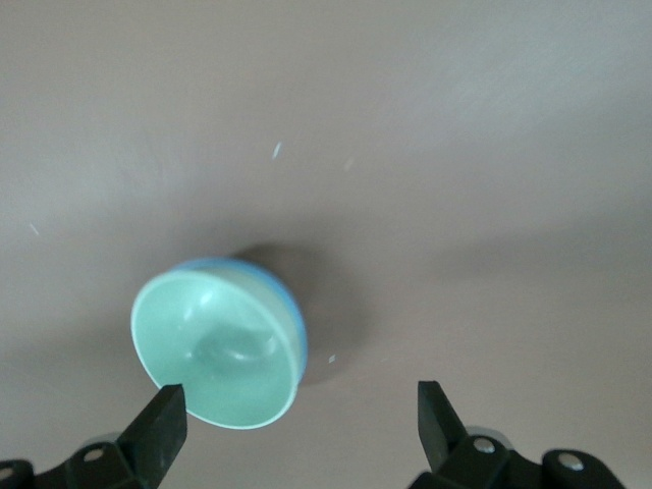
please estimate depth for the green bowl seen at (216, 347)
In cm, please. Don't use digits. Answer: thirty-four centimetres
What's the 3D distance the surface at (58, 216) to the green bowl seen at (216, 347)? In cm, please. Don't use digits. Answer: nineteen centimetres
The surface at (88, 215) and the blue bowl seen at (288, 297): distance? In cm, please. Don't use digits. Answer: twenty centimetres
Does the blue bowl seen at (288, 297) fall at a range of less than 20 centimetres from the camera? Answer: nope
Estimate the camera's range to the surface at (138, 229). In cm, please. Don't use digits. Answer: thirty-five centimetres
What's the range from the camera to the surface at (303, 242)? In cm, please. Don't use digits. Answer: thirty-four centimetres
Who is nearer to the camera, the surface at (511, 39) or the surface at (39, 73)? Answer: the surface at (511, 39)
